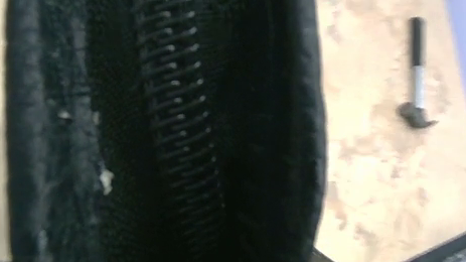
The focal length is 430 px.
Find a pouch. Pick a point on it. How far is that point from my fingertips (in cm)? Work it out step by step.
Where the fingertips would meet: pixel (209, 183), depth ≈ 14.8 cm
Pouch: pixel (168, 158), depth ≈ 6.7 cm
Forward = object depth − fingertip depth = 6.7 − 14.8 = -8.1 cm
Right of the fingertips ≈ -0.2 cm
Down from the fingertips ≈ -1.7 cm
Straight-line distance = √(forward² + right² + down²) = √((-8.1)² + (-0.2)² + (-1.7)²) = 8.3 cm
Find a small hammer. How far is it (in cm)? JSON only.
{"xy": [412, 109], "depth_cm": 51.7}
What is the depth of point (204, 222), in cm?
6.8
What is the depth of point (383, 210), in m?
0.450
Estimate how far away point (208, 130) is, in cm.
6.8
